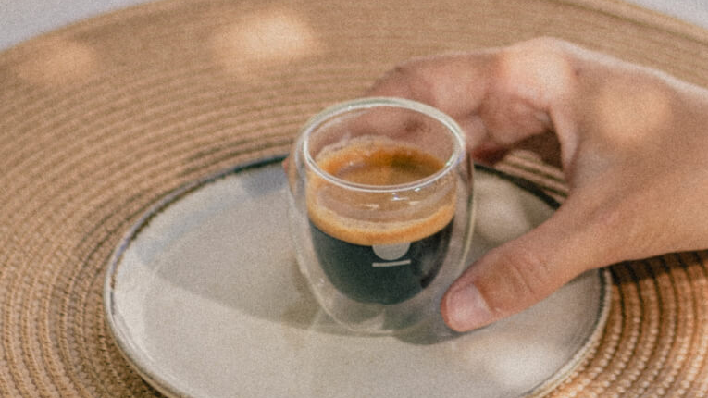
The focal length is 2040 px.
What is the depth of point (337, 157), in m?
0.653
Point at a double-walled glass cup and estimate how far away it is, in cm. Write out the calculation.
Position in the image: (380, 211)
Opposite edges: (380, 330), (383, 97)
Span in the image = sqrt((383 - 380)^2 + (330 - 97)^2) = 233 px
Actual span ≈ 7.3 cm
Distance from the camera = focal length * actual span / span in the image = 2040 * 7.3 / 233 = 63.9 cm
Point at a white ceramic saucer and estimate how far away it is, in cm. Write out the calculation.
Position in the image: (292, 354)
Opposite edges: (105, 293), (580, 364)
Span in the image = sqrt((580 - 105)^2 + (364 - 293)^2) = 480 px
Actual span ≈ 14.7 cm
Distance from the camera = focal length * actual span / span in the image = 2040 * 14.7 / 480 = 62.5 cm
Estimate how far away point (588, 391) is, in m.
0.622
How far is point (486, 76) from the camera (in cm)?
68.9
